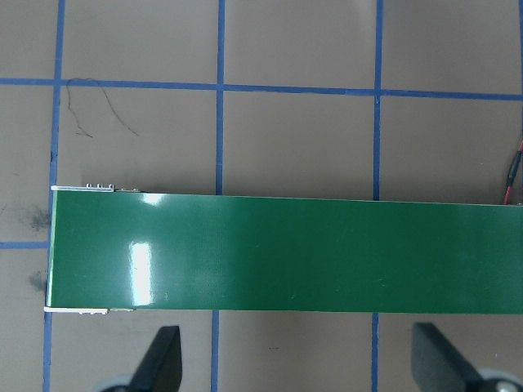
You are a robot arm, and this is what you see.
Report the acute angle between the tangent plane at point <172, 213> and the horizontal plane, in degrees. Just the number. 0
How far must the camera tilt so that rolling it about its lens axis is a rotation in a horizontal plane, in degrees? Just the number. 4
